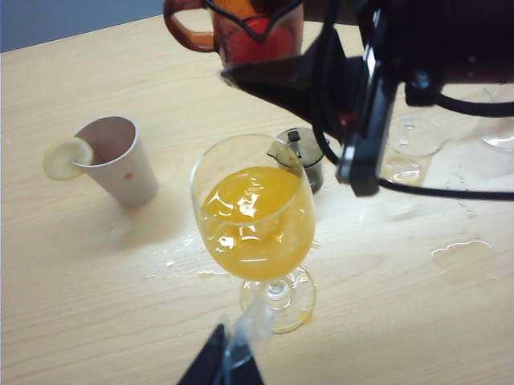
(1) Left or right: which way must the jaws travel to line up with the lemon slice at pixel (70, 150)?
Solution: left
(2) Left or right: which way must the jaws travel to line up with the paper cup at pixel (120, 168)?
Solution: left
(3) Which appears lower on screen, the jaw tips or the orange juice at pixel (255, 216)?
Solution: the jaw tips
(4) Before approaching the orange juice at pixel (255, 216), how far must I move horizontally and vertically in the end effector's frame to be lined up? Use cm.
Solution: right 0.3 and down 4.1
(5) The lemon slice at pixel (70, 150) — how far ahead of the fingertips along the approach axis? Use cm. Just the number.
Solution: 27.9
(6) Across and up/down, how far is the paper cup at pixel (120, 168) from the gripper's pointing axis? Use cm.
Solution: left 14.3 and down 8.3
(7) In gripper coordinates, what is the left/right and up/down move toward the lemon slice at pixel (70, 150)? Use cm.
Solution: left 18.9 and down 6.2
